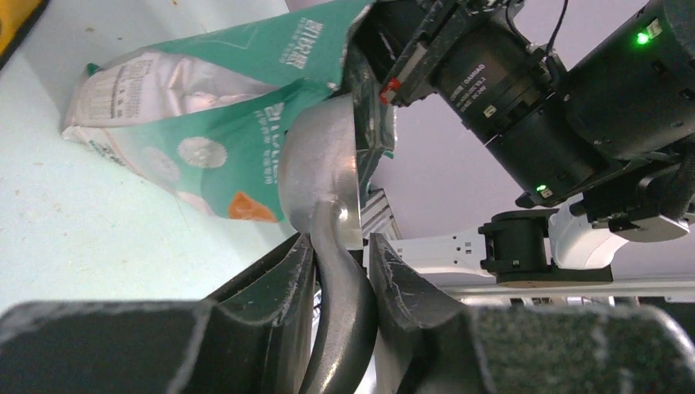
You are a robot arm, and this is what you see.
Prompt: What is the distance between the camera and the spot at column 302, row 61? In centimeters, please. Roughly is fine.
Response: Around 27 centimeters.

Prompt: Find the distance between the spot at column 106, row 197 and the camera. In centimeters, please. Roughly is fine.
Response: Around 44 centimeters.

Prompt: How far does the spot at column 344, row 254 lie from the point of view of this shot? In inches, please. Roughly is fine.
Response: Around 5 inches.

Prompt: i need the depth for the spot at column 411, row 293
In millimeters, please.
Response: Around 84 millimeters.

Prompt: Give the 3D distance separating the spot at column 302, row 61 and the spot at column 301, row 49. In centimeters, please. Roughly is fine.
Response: Around 1 centimeter.

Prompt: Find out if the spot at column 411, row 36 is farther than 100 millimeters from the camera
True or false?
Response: True.

